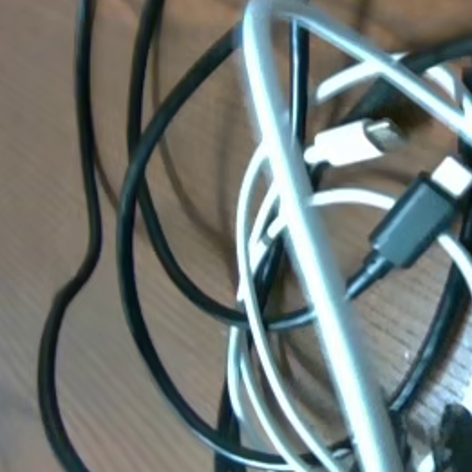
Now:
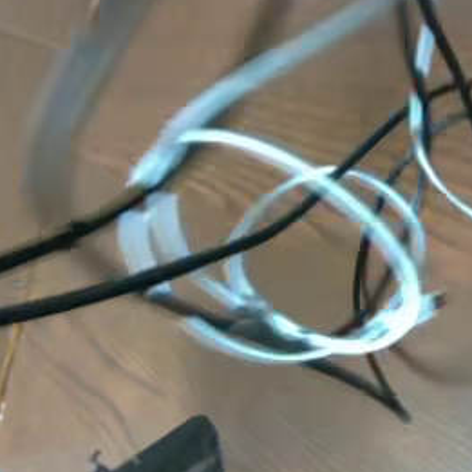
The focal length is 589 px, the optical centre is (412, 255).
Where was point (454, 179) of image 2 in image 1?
out of view
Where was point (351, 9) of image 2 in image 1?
out of view
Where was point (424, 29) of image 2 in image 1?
out of view
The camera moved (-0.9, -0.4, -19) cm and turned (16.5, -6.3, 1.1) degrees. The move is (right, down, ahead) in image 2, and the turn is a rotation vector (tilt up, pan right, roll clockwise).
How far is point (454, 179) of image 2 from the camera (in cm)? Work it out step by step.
Match in image 1: out of view, so can't triangulate
Depth by eye ≈ 34.5 cm
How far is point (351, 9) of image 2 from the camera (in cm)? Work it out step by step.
Match in image 1: out of view, so can't triangulate
Depth by eye ≈ 43.0 cm
